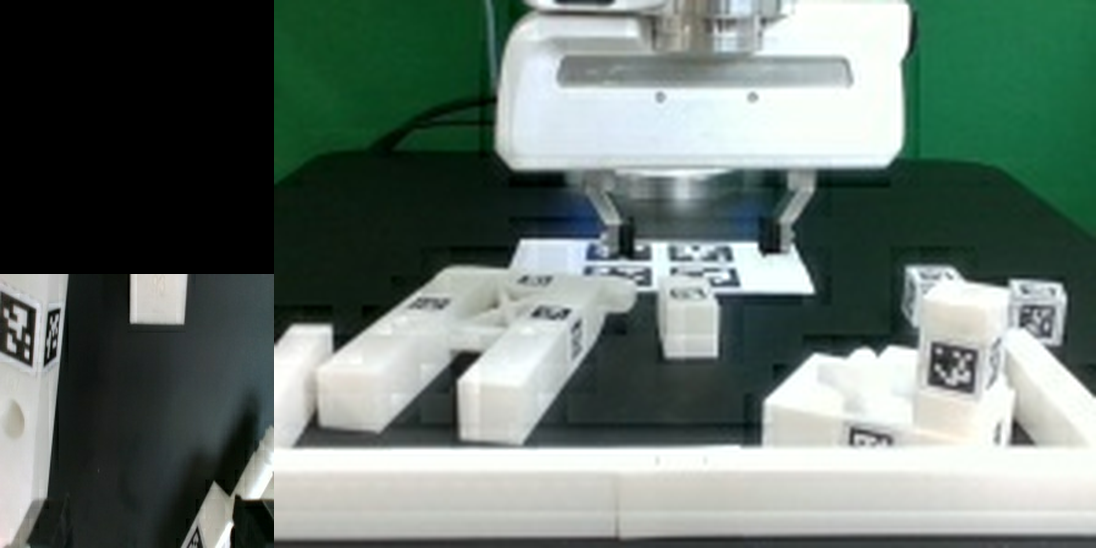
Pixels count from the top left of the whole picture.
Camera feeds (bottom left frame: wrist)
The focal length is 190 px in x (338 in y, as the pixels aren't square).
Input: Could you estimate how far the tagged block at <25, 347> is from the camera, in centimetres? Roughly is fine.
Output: About 11 cm.
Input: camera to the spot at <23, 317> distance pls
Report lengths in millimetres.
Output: About 109 mm.
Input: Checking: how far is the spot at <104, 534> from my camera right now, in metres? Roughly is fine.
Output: About 0.17 m.
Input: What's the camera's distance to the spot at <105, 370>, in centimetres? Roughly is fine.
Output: About 15 cm.
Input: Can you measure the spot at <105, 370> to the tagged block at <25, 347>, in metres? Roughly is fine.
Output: About 0.05 m.
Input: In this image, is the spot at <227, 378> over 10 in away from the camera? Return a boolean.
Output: False
